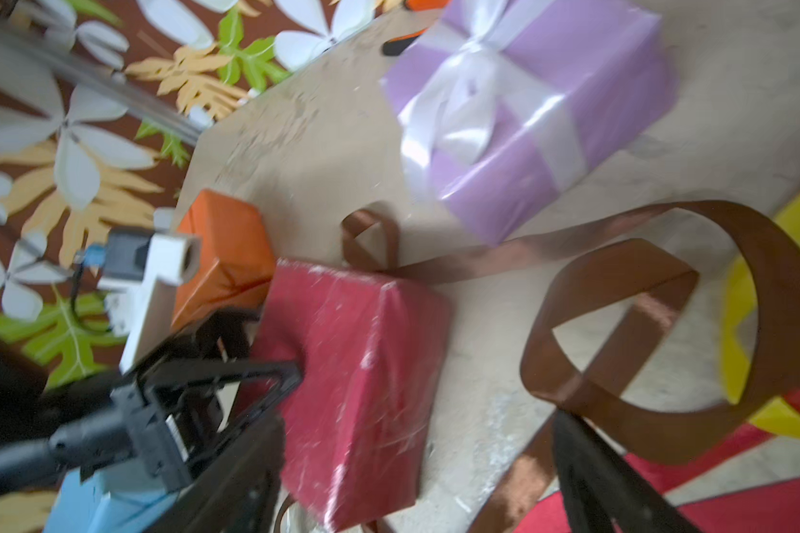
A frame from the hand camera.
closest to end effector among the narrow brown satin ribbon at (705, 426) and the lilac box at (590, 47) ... the narrow brown satin ribbon
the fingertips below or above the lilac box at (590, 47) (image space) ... below
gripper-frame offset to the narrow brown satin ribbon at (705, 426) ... right 13.6 cm, down 5.2 cm, forward 3.9 cm
